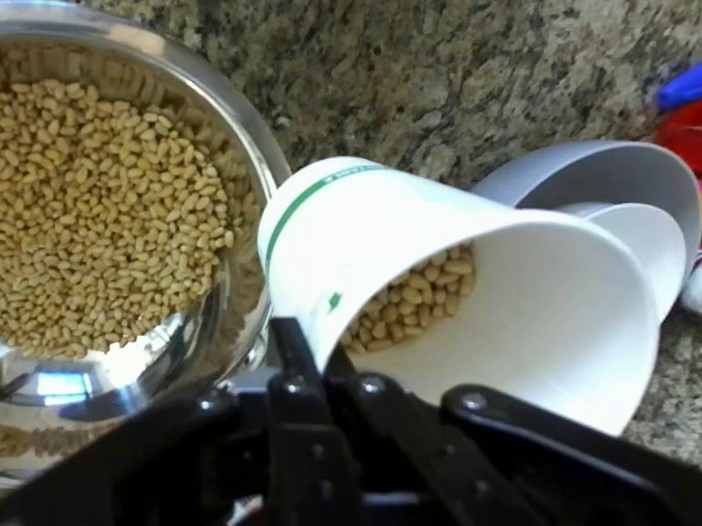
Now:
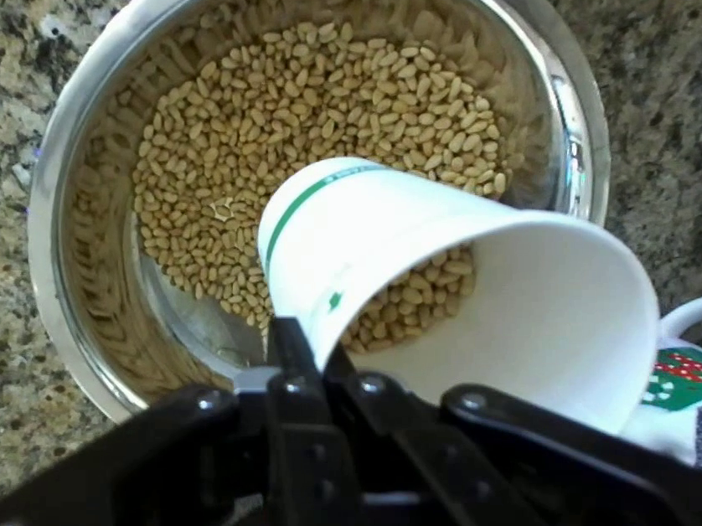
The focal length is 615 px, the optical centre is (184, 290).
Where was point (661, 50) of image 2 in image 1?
[375, 135]
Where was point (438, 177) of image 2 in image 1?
[178, 228]
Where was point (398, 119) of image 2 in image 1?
[142, 174]
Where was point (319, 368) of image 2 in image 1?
on the gripper
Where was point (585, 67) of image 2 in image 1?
[279, 153]
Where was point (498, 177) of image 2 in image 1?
[228, 234]
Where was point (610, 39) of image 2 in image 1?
[334, 121]
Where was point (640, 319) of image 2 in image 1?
moved
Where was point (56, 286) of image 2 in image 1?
out of view
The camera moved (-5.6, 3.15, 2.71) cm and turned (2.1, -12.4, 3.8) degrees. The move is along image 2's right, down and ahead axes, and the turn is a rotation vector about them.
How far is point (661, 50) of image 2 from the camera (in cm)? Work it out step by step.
Same point in image 1: (375, 135)
Lens distortion: small
With the camera's turn undone = (375, 135) rotated by (-2.1, 12.4, -3.8) degrees = (520, 127)
Shift in x = 520 - 661 = -141 px
Pixels from centre = 520 - 184 = 336 px
Depth = (focal length * move right - pixels from centre * move ahead) / shift = (615 * (-5.6) - 336 * 2.71) / (-141) = (-3444 - 910.56) / (-141) = -4354.56 / (-141) = 30.9 cm
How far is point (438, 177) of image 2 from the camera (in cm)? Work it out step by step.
Same point in image 1: (178, 228)
Lens distortion: small
With the camera's turn undone = (178, 228) rotated by (-2.1, 12.4, -3.8) degrees = (309, 246)
Shift in x = 309 - 438 = -129 px
Pixels from centre = 309 - 184 = 125 px
Depth = (focal length * move right - pixels from centre * move ahead) / shift = (615 * (-5.6) - 125 * 2.71) / (-129) = (-3444 - 338.75) / (-129) = -3782.75 / (-129) = 29.3 cm
